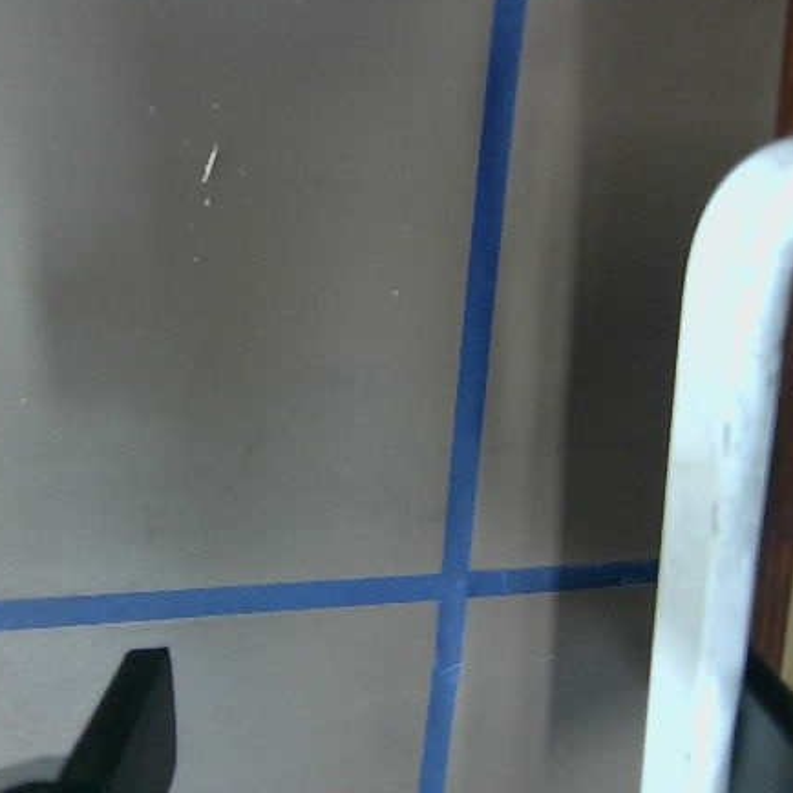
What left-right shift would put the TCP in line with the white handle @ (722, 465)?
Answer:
4.7 cm to the right.
